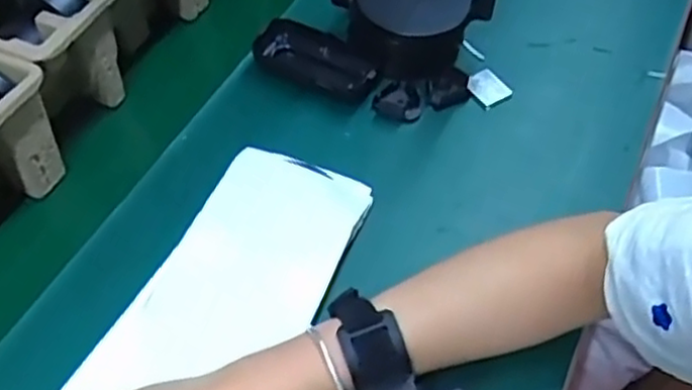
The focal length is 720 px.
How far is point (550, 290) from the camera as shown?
0.416 meters

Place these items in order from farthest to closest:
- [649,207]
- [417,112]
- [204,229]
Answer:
[417,112], [204,229], [649,207]

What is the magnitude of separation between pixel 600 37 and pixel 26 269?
0.532 meters

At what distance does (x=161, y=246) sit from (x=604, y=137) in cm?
37.7

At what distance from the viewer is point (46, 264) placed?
0.578 metres

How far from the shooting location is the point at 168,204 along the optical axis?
575 mm

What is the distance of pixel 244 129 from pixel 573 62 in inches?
11.97

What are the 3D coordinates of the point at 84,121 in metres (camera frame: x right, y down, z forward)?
(-0.221, -0.062, 0.620)

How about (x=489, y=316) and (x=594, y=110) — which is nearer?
(x=489, y=316)

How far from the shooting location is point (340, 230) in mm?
534

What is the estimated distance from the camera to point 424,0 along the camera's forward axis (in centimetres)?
66.5

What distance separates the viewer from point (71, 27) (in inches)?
21.00

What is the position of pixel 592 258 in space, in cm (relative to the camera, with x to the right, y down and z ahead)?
(14.2, 3.6, 41.1)

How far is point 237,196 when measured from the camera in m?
0.532

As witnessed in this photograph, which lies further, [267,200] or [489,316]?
[267,200]

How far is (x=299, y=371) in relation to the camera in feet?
1.342

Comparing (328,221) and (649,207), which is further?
(328,221)

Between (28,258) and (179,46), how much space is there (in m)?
0.249

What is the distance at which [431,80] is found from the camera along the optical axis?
63.2 cm

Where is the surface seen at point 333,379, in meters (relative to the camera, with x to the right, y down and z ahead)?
(-0.006, 0.104, 0.410)

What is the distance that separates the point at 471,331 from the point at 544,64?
315 mm

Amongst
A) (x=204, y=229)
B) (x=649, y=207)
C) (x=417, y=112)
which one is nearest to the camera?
(x=649, y=207)

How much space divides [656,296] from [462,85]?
298 millimetres
